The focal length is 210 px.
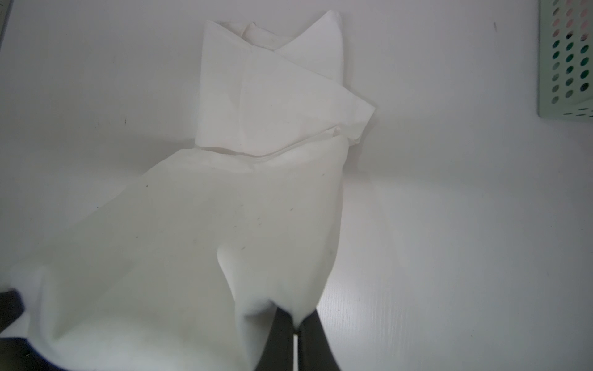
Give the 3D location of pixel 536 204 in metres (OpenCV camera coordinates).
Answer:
(0.337, 0.028, 0.287)

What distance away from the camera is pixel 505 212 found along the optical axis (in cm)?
28.8

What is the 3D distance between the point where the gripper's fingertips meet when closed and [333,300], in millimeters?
228

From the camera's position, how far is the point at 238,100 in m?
0.334

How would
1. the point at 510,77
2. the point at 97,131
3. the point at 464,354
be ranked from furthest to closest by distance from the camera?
the point at 97,131, the point at 510,77, the point at 464,354

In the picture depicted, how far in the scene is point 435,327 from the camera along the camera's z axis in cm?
27.9

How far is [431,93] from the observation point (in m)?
0.311

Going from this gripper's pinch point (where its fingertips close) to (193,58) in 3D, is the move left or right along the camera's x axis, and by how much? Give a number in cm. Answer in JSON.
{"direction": "left", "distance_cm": 17.0}

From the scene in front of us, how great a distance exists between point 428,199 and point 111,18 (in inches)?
23.97

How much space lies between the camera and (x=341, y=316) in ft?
0.945

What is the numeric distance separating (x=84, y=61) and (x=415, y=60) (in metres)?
0.562

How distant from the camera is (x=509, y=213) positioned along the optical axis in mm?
288

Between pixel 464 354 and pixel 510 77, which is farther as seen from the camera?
pixel 510 77

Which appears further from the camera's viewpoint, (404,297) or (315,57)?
(315,57)

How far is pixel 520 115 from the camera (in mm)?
298

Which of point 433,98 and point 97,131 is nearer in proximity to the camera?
point 433,98

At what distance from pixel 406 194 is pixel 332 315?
0.628 ft

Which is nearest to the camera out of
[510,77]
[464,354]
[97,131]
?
[464,354]

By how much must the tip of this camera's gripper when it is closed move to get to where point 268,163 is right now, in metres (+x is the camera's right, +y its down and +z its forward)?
(-0.037, -0.076, 0.199)

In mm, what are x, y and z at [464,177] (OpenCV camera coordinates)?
(245, -7, 297)

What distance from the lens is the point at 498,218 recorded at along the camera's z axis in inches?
11.34

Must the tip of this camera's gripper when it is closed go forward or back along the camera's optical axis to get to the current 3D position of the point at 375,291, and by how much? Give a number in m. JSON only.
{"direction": "forward", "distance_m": 0.193}

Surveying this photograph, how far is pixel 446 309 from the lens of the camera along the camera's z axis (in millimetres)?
280

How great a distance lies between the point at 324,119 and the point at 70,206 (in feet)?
1.411

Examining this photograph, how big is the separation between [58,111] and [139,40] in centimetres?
18.1

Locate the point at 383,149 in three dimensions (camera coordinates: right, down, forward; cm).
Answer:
(13.4, -4.6, 30.8)

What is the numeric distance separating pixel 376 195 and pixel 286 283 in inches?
9.63
